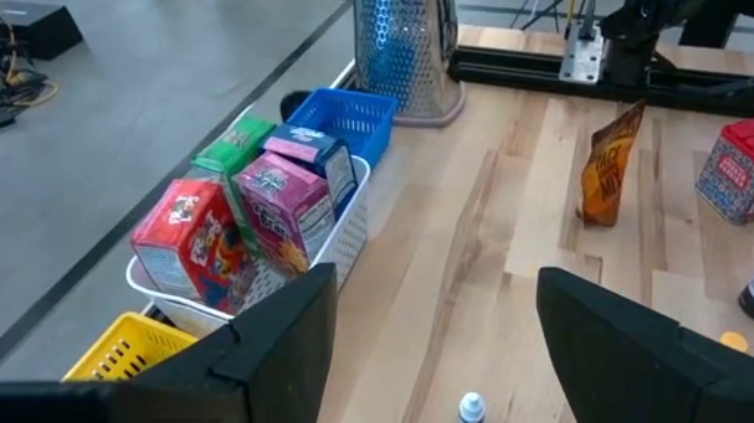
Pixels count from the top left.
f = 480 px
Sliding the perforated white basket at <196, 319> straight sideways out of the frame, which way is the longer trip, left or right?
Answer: right
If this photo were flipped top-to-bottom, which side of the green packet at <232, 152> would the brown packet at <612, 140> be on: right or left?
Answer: right
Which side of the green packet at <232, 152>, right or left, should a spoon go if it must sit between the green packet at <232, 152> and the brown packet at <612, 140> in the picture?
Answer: right
